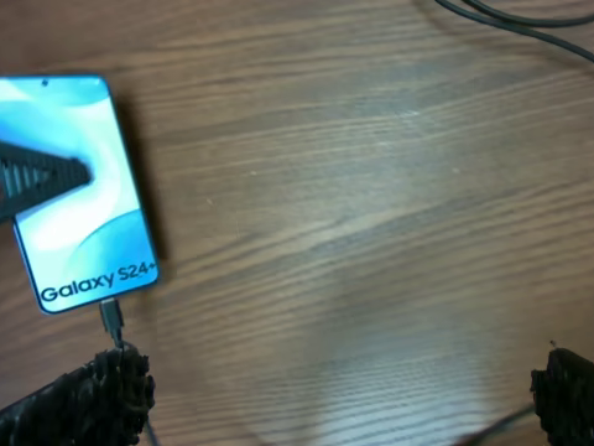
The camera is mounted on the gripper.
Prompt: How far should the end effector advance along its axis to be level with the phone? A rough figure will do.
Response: Approximately 206mm.

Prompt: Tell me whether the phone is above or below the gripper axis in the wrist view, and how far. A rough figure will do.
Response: I'd say 25mm up.

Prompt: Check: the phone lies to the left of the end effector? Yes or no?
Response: Yes.

